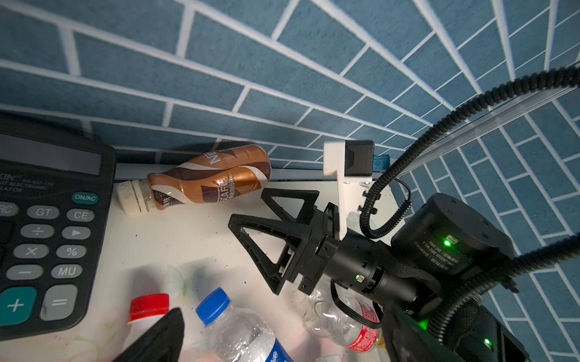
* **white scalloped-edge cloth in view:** No.
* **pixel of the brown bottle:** (207, 182)
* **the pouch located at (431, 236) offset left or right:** No pouch in view.
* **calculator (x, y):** (47, 219)
